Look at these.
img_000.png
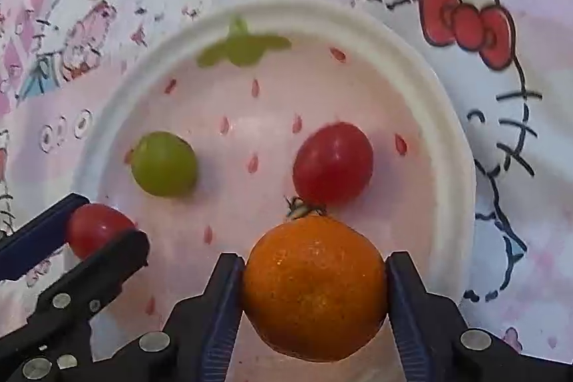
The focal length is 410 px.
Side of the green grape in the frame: left.
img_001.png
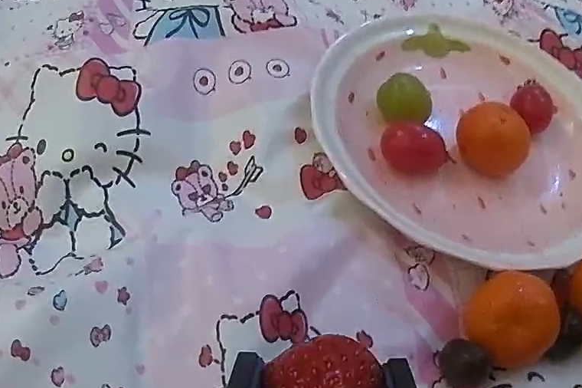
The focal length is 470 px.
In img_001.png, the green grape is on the right.
